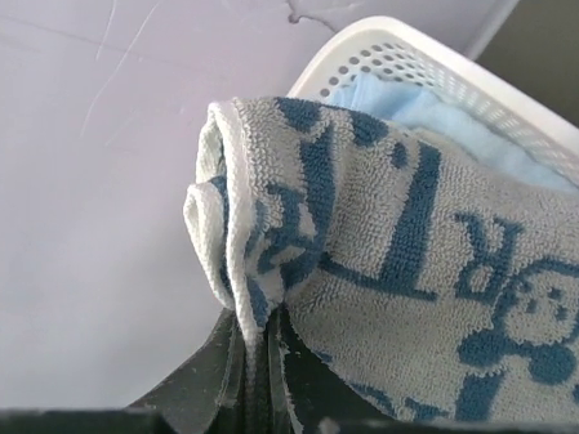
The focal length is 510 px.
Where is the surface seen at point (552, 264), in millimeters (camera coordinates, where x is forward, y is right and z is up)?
(147, 76, -14)

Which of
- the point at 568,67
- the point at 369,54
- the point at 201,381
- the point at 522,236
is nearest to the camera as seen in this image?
the point at 201,381

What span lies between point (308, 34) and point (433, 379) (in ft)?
1.09

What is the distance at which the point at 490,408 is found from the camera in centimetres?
14.9

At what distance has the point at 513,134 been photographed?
0.29 m

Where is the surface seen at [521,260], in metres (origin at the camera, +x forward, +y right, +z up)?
(0.144, 0.066, -0.013)

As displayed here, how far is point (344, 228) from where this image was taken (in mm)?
134

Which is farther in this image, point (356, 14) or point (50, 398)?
point (50, 398)

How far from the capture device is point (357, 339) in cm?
13.9

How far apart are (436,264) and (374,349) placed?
0.03m

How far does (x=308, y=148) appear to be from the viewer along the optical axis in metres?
0.13

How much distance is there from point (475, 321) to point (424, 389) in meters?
0.02

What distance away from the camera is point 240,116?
0.12 meters

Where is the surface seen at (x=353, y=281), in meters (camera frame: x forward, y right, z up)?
(0.136, 0.017, -0.017)

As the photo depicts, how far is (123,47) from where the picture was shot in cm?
37.1

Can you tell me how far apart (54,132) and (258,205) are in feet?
1.08

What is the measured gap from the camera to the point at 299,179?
0.411ft

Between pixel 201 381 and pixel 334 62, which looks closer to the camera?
pixel 201 381

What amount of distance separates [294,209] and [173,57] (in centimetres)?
30.5

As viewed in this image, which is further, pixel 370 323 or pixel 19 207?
pixel 19 207

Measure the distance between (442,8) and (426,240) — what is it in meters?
0.37

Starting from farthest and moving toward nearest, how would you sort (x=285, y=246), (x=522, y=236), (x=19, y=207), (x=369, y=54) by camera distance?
(x=19, y=207) > (x=369, y=54) > (x=522, y=236) > (x=285, y=246)

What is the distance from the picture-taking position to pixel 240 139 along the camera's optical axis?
12.1cm
